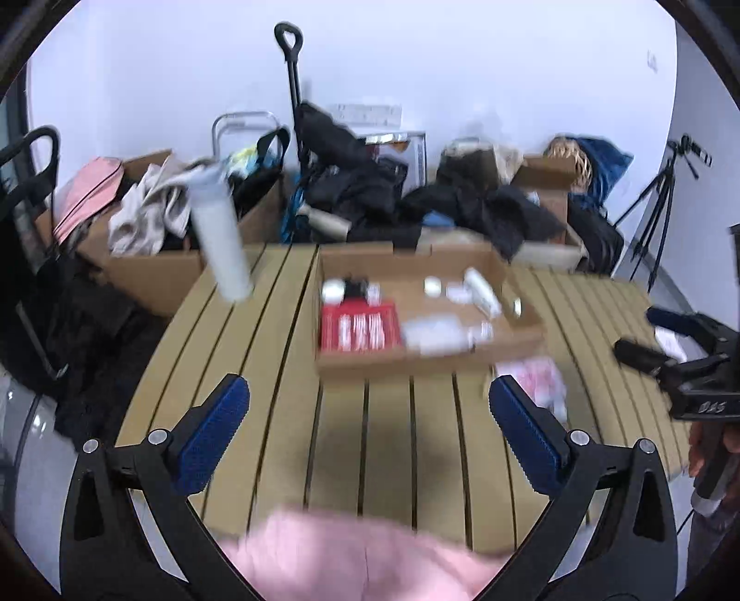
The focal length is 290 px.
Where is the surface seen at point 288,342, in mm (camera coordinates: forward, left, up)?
(401, 114, -69)

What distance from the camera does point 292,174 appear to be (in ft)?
3.038

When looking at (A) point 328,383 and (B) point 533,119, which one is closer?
(A) point 328,383

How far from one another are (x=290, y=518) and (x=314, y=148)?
813 millimetres

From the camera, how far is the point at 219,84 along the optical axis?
736 mm

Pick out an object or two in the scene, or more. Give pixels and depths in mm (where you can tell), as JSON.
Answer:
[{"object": "tripod", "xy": [657, 208]}, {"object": "shallow cardboard box", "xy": [527, 319], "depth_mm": 378}, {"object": "red box", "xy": [359, 326], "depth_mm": 376}, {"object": "pink-and-white box", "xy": [537, 379], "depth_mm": 334}, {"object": "slatted tan table", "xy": [389, 444], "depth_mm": 293}, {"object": "white bottle", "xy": [220, 234], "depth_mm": 362}]

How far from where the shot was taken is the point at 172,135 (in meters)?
0.844

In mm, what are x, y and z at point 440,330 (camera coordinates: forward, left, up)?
(357, -95, -45)

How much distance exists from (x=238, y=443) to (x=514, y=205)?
632 mm

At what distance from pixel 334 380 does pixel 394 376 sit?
0.245 feet

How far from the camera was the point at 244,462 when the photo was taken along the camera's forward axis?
0.265m

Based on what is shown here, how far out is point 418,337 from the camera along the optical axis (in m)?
0.350

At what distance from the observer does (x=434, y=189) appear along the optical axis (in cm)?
77.5

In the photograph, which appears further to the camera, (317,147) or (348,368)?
(317,147)

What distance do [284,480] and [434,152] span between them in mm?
1017

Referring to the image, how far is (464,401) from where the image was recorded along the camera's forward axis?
33.2 cm

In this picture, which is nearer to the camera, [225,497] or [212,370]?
[225,497]

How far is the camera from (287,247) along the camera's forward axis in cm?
57.0
